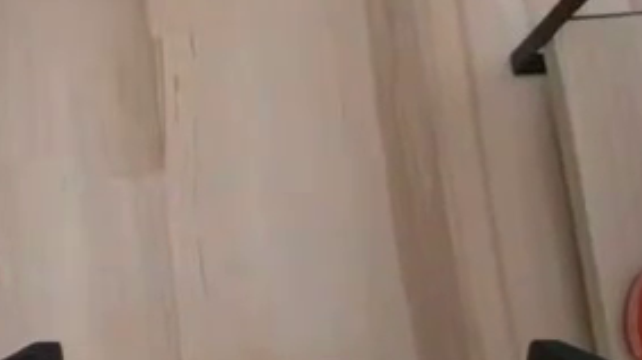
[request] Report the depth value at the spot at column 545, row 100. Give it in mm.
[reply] Approx. 400 mm
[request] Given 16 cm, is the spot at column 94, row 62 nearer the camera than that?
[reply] No
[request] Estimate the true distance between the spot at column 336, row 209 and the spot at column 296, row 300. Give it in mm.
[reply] Approx. 50 mm
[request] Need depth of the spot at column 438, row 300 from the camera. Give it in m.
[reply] Approx. 0.37 m
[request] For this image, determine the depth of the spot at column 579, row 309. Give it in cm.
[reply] Approx. 37 cm
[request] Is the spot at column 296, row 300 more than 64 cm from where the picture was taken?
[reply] No
